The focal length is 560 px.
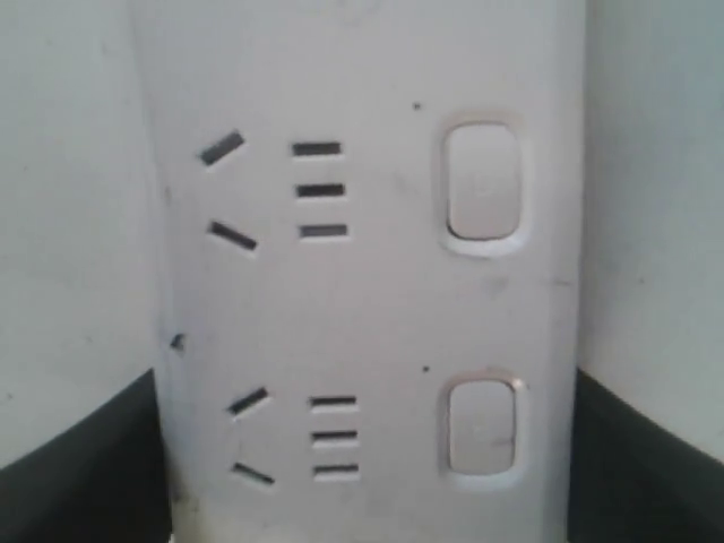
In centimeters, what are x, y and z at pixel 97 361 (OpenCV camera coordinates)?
(-6.4, 2.8, 13.6)

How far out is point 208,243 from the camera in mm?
80

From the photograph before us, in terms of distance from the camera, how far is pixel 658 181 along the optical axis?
0.11 meters

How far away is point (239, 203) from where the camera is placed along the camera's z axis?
79 millimetres

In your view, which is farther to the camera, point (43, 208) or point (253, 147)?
point (43, 208)

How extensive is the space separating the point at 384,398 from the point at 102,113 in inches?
3.54

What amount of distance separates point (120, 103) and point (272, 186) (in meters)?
0.07

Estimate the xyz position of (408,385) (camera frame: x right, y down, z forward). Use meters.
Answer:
(0.007, 0.021, 0.085)

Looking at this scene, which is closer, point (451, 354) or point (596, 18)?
point (451, 354)

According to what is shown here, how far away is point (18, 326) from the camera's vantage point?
13.5 centimetres

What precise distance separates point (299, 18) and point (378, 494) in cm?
7.2

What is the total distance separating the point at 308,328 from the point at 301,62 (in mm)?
38

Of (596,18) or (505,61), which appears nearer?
(505,61)

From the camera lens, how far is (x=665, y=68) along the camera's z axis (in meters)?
0.11

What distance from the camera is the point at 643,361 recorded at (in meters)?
0.12

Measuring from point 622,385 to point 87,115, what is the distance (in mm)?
130

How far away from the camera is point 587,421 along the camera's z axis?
88 millimetres

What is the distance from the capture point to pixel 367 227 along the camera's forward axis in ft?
0.26

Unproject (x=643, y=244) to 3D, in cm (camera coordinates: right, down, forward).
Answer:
(5.6, 0.0, 11.1)

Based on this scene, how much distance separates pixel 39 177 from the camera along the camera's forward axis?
128 millimetres
